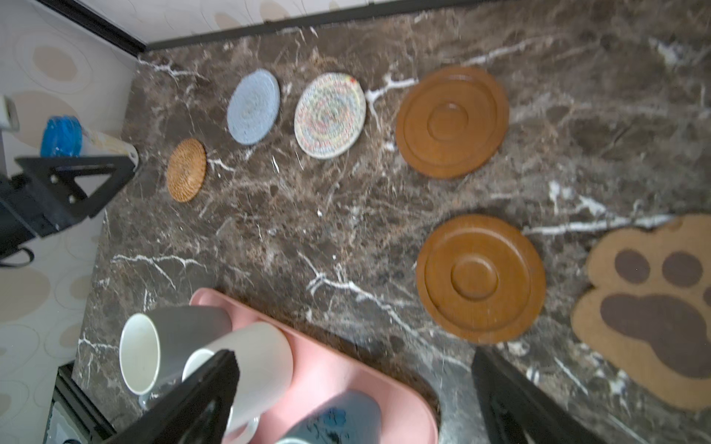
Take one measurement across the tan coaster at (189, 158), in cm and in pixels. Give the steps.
Actual span ≈ 10.6 cm
Edge pixels: (181, 201), (191, 138)
Span in pixels = √((191 − 181)² + (201 − 138)²) = 64 px
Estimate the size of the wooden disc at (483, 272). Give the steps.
Actual span ≈ 10.7 cm
Edge pixels: (453, 333), (508, 224)
Span in pixels = √((508 − 453)² + (333 − 224)²) = 122 px
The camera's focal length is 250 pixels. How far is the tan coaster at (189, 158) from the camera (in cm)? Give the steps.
Depth = focal length × actual span / span in pixels = 250 × 10.6 / 64 = 41.4 cm
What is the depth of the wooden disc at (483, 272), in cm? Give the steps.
Depth = focal length × actual span / span in pixels = 250 × 10.7 / 122 = 21.9 cm
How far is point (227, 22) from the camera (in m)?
0.45
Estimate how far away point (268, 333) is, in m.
0.30
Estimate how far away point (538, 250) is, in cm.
22.2
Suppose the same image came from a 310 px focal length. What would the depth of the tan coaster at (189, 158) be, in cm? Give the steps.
Depth = focal length × actual span / span in pixels = 310 × 10.6 / 64 = 51.3 cm
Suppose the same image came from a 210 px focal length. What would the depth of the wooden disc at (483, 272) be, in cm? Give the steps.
Depth = focal length × actual span / span in pixels = 210 × 10.7 / 122 = 18.4 cm
